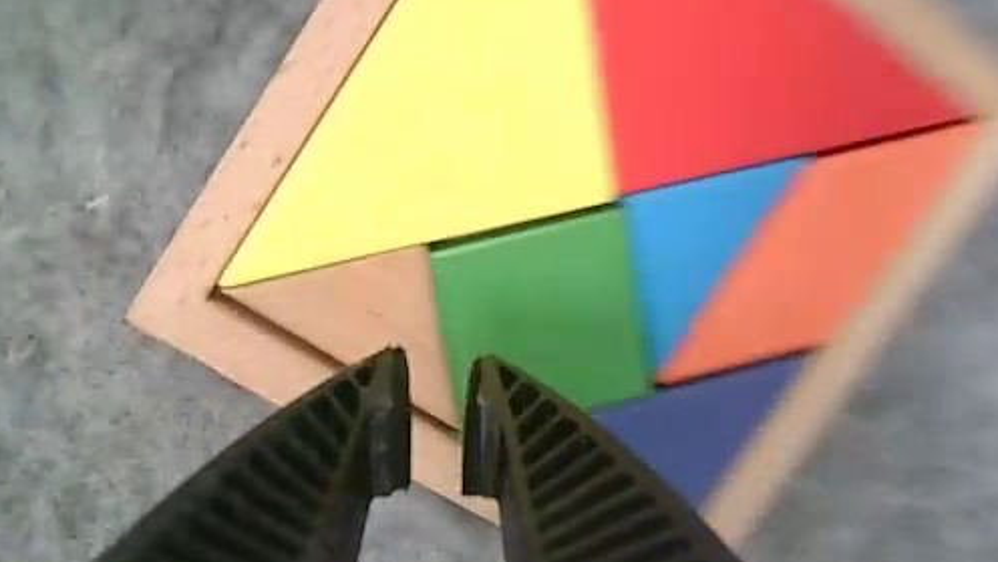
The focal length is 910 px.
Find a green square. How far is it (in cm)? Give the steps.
Pixel: (540, 297)
Opposite edges: (443, 336), (635, 302)
Span in pixels = sqrt((635 - 443)**2 + (336 - 302)**2) = 195 px
Physical span ~ 4.0 cm
Depth = focal length * physical span / span in pixels = 910 * 4.0 / 195 = 18.7 cm
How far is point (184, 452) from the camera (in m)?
0.175
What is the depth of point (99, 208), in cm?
16.5
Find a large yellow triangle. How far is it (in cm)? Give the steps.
Pixel: (465, 125)
Opposite edges: (381, 27), (610, 174)
Span in pixels = sqrt((610 - 381)**2 + (174 - 27)**2) = 272 px
Physical span ~ 5.3 cm
Depth = focal length * physical span / span in pixels = 910 * 5.3 / 272 = 17.7 cm
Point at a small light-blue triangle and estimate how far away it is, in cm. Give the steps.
Pixel: (689, 228)
Opposite edges: (626, 195), (727, 265)
Span in pixels = sqrt((727 - 626)**2 + (265 - 195)**2) = 123 px
Physical span ~ 2.6 cm
Depth = focal length * physical span / span in pixels = 910 * 2.6 / 123 = 19.2 cm
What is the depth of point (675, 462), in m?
0.192
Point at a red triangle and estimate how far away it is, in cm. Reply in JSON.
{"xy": [737, 67], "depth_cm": 18.4}
